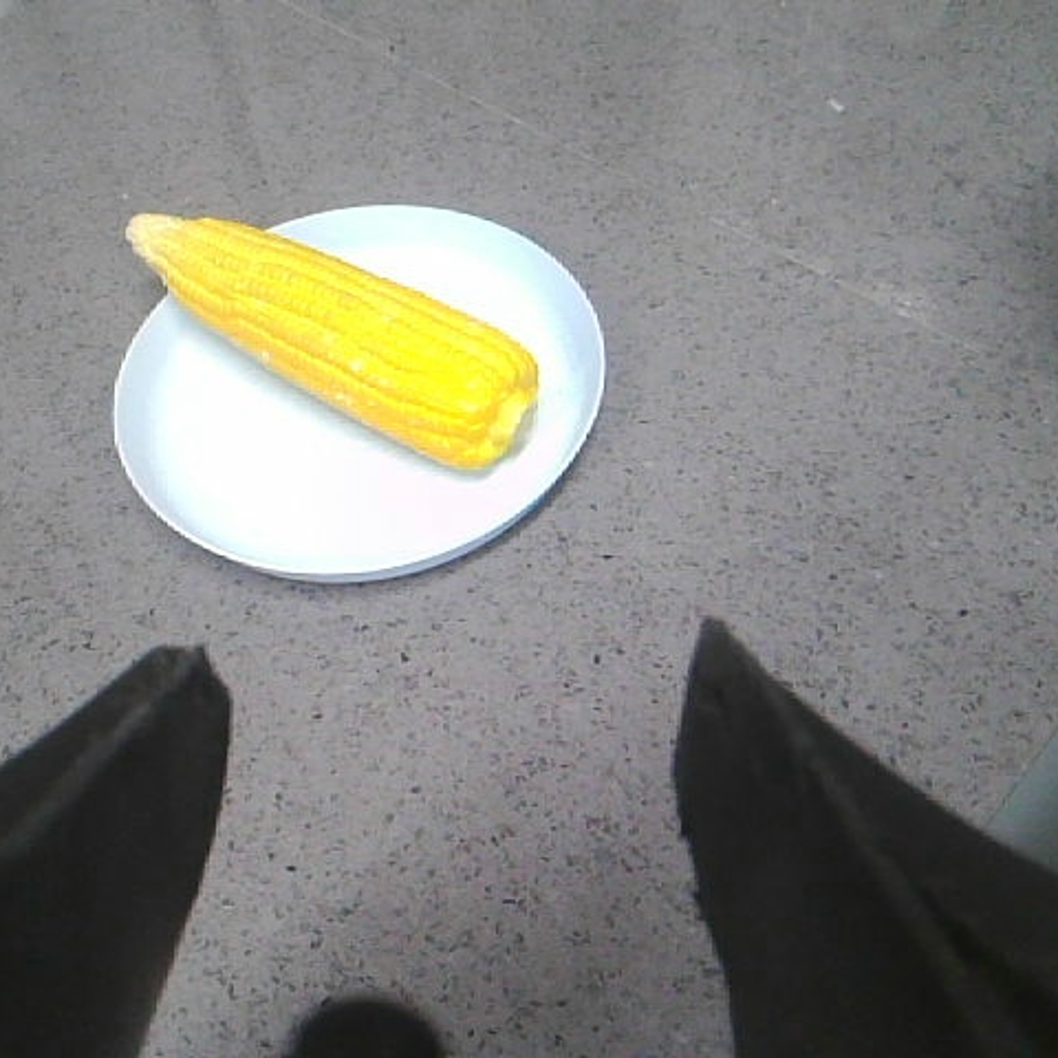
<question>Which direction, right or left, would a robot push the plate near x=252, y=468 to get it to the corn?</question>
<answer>Right.</answer>
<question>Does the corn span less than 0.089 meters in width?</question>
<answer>Yep.</answer>
